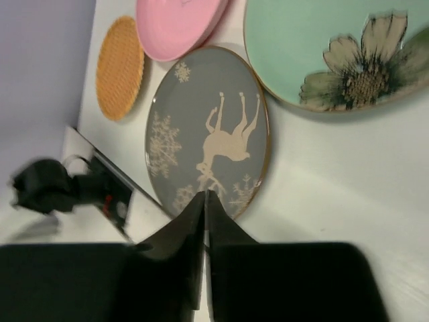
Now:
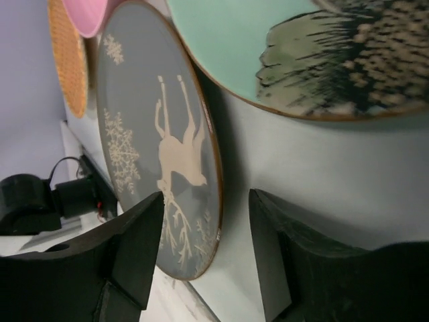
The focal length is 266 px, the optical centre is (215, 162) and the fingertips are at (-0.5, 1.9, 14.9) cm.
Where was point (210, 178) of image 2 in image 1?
[255, 153]
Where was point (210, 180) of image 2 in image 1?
[255, 154]
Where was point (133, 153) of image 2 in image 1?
[175, 146]
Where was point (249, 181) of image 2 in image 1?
[283, 153]
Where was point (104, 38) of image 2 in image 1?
[178, 64]
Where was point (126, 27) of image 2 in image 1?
[204, 60]
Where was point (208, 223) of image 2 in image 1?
[246, 182]
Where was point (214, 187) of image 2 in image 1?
[260, 156]
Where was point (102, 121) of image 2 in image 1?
[151, 120]
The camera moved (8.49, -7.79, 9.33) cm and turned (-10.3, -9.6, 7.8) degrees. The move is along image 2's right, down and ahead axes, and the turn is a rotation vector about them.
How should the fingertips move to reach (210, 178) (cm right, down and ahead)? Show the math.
Same point in image 1: (255, 153)
Lens distortion: small
With the camera's turn undone = (255, 153) rotated by (10.3, 9.6, -7.8) degrees = (299, 94)
Disparity in x = 299 − 210 = 89 px
Pixels from centre = 299 − 215 = 84 px
Depth = (focal length × move right − pixels from centre × move ahead) ÷ disparity = (266 × 8.49 − 84 × 9.33) ÷ 89 = (2258.34 − 783.72) ÷ 89 = 1474.62 ÷ 89 = 16.6 cm
Right of the camera = (x − centre x) × depth ÷ focal length = (210 − 215) × 16.6 ÷ 266 = -0.3 cm
Down from the camera = (y − centre y) × depth ÷ focal length = (178 − 162) × 16.6 ÷ 266 = 1.0 cm
From the fingertips = (right, down, depth) − fingertips = (-0.3, 1.0, 16.6) − (-0.5, 1.9, 14.9) = (0.2, -0.9, 1.7) cm
Between the fingers? no
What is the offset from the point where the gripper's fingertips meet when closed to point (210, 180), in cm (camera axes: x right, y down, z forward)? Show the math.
Same point in image 1: (255, 154)
Lens distortion: small
With the camera's turn undone = (255, 154) rotated by (10.3, 9.6, -7.8) degrees = (299, 95)
Disparity in x = 299 − 210 = 89 px
Pixels from centre = 299 − 215 = 84 px
Depth = (focal length × move right − pixels from centre × move ahead) ÷ disparity = (266 × 8.49 − 84 × 9.33) ÷ 89 = (2258.34 − 783.72) ÷ 89 = 1474.62 ÷ 89 = 16.6 cm
Right of the camera = (x − centre x) × depth ÷ focal length = (210 − 215) × 16.6 ÷ 266 = -0.3 cm
Down from the camera = (y − centre y) × depth ÷ focal length = (180 − 162) × 16.6 ÷ 266 = 1.1 cm
From the fingertips = (right, down, depth) − fingertips = (-0.3, 1.1, 16.6) − (-0.5, 1.9, 14.9) = (0.2, -0.8, 1.7) cm
Between the fingers? no
